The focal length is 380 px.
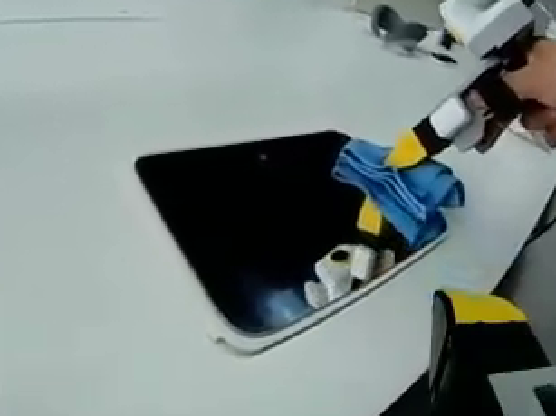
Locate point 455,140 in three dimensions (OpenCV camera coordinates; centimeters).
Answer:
(14.9, -5.0, 29.1)

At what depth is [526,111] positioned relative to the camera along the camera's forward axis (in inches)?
10.60

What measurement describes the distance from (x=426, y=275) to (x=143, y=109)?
0.298 meters

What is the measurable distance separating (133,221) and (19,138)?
13.1 centimetres

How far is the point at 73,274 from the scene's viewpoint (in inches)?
7.75

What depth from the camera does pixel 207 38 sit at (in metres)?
0.558

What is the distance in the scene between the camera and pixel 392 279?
0.914 feet

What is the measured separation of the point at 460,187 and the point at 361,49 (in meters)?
0.579

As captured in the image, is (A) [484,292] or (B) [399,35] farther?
(B) [399,35]

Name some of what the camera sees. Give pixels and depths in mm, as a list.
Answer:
- crumpled blue cleaning cloth [404, 187]: 314 mm

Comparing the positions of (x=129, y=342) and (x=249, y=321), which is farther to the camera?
(x=249, y=321)

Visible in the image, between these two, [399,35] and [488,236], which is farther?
[399,35]

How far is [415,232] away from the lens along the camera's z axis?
0.301 metres

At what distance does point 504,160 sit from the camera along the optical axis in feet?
1.836

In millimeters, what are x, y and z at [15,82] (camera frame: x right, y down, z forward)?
(-268, -123, 311)

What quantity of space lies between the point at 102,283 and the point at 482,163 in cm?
52.3

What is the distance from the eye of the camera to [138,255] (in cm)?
22.3

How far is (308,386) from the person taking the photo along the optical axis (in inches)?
7.77
